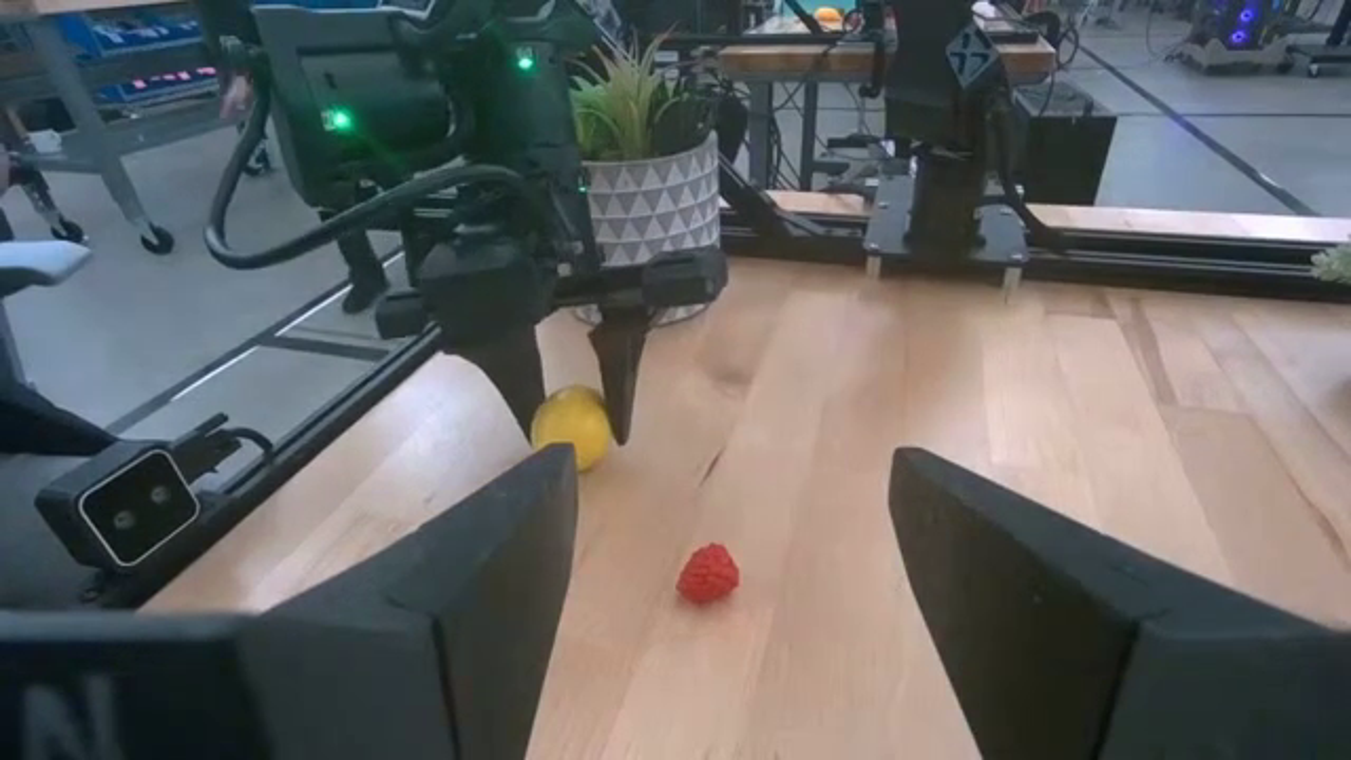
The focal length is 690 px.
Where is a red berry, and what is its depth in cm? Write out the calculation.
Location: (710, 577)
Endpoints: (678, 589), (732, 561)
Apparent size = √((732 - 678)² + (589 - 561)²) = 61 px
Physical size ≈ 2.7 cm
Depth = focal length × physical size / apparent size = 690 × 2.7 / 61 = 30.5 cm
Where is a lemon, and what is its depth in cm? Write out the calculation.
Location: (571, 421)
Endpoints: (541, 406), (608, 443)
Apparent size = √((608 - 541)² + (443 - 406)²) = 77 px
Physical size ≈ 4.1 cm
Depth = focal length × physical size / apparent size = 690 × 4.1 / 77 = 36.7 cm
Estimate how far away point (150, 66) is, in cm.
350.8
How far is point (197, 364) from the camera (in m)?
2.189
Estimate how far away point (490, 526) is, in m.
0.076
